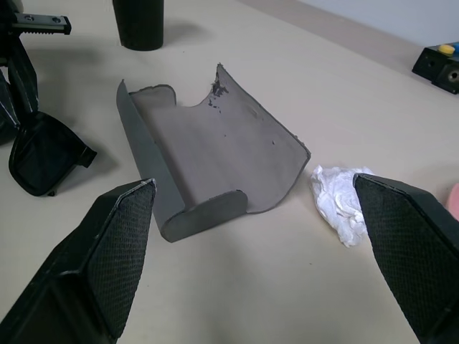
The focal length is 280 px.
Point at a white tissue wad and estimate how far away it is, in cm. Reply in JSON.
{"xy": [335, 195], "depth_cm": 20.7}
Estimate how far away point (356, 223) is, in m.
0.199
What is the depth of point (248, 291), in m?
0.166
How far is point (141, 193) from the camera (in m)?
0.088
